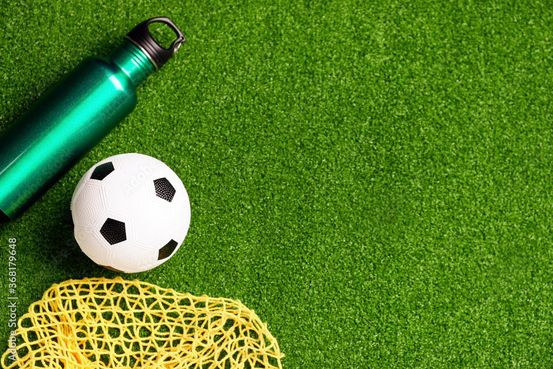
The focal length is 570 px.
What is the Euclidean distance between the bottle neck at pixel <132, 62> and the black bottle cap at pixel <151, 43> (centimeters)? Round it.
3 cm
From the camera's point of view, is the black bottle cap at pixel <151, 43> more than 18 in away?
Yes
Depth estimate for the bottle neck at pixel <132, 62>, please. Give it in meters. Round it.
0.60 m
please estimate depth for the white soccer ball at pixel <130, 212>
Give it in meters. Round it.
0.54 m
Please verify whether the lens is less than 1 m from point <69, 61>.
Yes
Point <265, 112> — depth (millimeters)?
661 mm
